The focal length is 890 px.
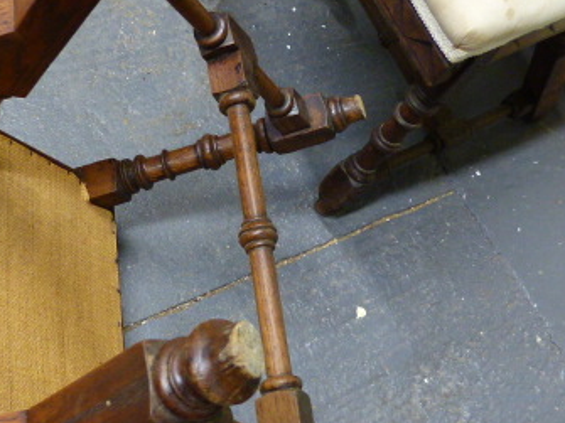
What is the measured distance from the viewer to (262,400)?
0.96 metres

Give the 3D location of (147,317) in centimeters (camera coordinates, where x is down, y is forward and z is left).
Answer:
(18, 146, 22)

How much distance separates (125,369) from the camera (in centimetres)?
63

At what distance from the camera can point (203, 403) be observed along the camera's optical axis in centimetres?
61

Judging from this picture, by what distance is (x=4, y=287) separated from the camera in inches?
41.7

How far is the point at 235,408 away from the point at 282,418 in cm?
50

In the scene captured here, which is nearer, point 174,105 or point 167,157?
point 167,157

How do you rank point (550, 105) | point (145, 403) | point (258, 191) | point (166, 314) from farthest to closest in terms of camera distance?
point (550, 105) → point (166, 314) → point (258, 191) → point (145, 403)

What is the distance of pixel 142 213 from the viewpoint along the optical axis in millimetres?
1533

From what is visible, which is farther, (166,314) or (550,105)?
(550,105)

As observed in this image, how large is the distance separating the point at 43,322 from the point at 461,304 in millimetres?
782

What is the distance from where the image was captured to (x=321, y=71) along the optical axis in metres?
1.74

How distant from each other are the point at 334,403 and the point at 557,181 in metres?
0.65

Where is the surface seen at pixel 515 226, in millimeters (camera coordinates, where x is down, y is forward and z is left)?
(29, 1682, -434)

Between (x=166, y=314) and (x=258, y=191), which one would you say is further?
(x=166, y=314)

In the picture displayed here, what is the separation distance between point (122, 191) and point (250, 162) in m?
0.25

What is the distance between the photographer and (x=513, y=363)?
1.56 meters

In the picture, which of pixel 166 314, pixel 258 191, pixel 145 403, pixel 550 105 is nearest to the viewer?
pixel 145 403

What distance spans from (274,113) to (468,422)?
2.09 feet

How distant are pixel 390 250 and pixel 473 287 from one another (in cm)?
16

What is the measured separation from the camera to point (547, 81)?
1.64 meters

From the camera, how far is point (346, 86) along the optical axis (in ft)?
5.68

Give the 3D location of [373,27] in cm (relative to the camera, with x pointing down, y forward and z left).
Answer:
(-37, 181, -18)
